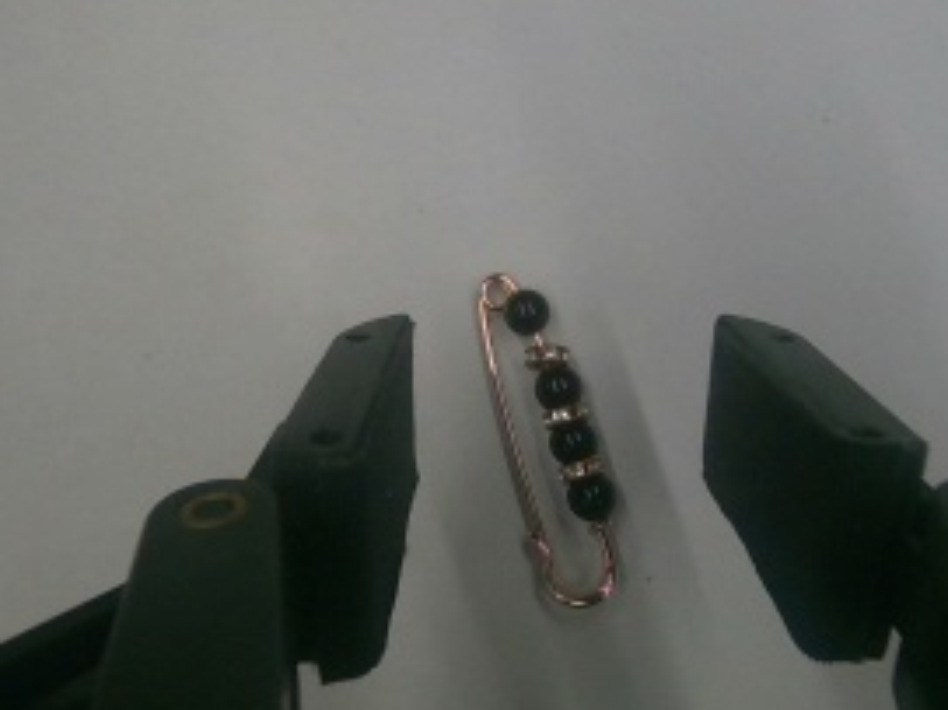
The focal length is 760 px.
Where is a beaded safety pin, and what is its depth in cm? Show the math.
Position in the image: (512, 302)
Edges: (507, 274), (594, 602)
Span in the image = sqrt((594 - 507)**2 + (602 - 274)**2) = 339 px
Physical span ~ 5.5 cm
Depth = focal length * physical span / span in the image = 760 * 5.5 / 339 = 12.3 cm
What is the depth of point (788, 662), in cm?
11.8
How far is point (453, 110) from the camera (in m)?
0.140
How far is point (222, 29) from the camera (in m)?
0.145
